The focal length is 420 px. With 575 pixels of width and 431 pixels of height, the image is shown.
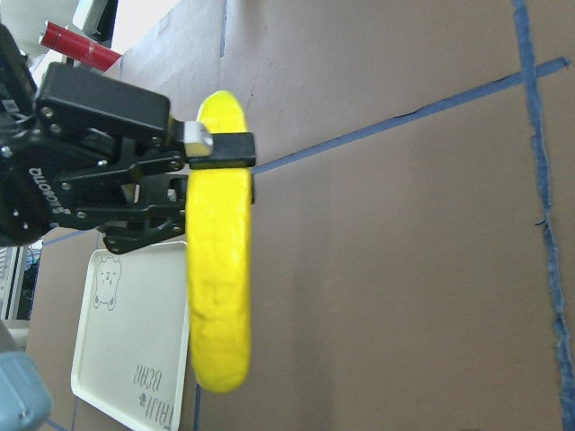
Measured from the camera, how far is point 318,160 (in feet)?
1.456

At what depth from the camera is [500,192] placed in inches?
11.97

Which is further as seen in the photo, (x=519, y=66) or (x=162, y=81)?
(x=162, y=81)

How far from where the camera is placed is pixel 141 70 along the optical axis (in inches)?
33.61

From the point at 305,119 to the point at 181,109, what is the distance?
1.011 ft

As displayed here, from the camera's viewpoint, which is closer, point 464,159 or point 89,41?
point 464,159

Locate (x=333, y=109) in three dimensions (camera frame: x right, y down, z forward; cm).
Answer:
(4.8, -11.1, 44.1)

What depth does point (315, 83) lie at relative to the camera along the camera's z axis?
1.537 feet

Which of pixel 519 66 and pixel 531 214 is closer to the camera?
pixel 531 214

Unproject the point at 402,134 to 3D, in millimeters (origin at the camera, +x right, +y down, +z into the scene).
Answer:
(102, -72, 375)

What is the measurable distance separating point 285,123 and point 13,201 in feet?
1.040

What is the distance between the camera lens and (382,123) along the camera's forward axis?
39.3 cm

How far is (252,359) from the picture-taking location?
0.466 m

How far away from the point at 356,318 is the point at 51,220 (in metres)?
0.254

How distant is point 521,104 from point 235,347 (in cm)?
26.5

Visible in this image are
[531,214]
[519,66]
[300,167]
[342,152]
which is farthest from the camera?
[300,167]

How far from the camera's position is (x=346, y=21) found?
0.453 m

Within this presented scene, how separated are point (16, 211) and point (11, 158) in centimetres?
3.6

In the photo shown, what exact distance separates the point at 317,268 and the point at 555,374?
21.4 centimetres

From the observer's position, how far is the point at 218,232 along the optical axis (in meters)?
0.216

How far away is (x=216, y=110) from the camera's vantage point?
0.799 ft

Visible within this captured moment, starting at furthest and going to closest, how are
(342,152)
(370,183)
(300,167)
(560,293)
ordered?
1. (300,167)
2. (342,152)
3. (370,183)
4. (560,293)

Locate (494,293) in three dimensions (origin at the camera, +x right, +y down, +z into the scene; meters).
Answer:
(0.146, 0.056, 0.295)
